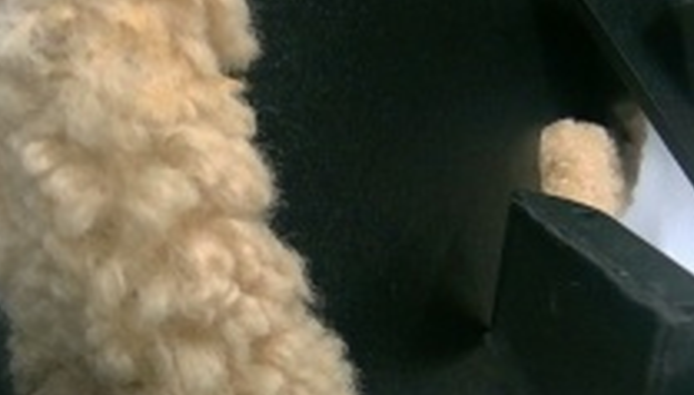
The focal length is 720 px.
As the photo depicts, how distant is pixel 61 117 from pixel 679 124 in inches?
5.50

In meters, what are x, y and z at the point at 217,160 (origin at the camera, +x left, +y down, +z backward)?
(0.013, -0.003, -0.069)

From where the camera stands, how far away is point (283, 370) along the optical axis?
0.229ft

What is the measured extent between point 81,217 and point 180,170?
0.034ft

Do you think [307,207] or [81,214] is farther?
[307,207]

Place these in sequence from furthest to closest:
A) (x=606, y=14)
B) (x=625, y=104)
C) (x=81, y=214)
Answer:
1. (x=625, y=104)
2. (x=606, y=14)
3. (x=81, y=214)

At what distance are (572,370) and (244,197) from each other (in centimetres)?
4.4

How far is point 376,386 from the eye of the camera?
87 millimetres

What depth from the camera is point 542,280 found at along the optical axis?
9.4 centimetres

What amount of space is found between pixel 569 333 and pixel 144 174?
5.3cm

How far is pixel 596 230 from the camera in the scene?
0.314ft

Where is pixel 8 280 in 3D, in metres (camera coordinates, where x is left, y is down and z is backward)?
(0.034, 0.008, -0.068)

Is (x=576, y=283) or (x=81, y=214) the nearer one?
(x=81, y=214)

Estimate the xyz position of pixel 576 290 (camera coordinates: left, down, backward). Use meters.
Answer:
(-0.027, 0.011, -0.088)

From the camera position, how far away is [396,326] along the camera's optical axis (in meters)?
0.093

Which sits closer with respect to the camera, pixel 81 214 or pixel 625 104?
pixel 81 214

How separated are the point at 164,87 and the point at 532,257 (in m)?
0.053

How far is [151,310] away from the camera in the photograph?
0.065 metres

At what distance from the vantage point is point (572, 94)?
16.2 cm

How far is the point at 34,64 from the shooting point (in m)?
0.064

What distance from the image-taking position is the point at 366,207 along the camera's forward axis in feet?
0.314

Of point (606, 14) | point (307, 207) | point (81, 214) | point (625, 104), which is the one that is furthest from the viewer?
point (625, 104)
